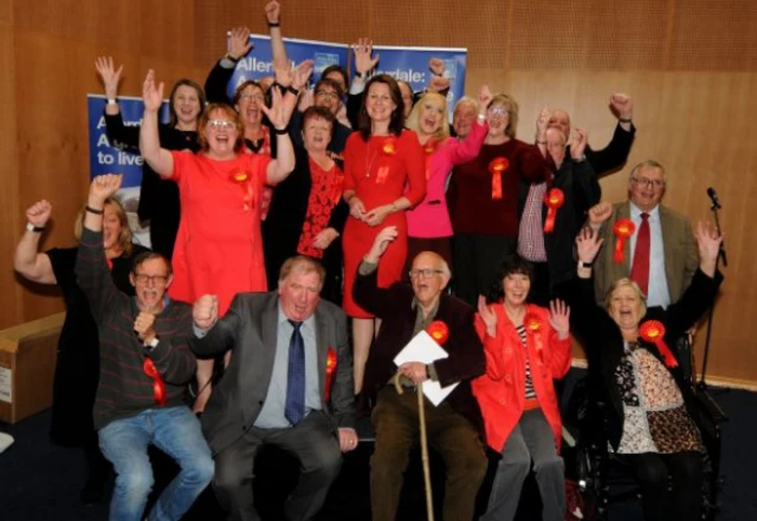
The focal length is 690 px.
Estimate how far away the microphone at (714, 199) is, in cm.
464.3
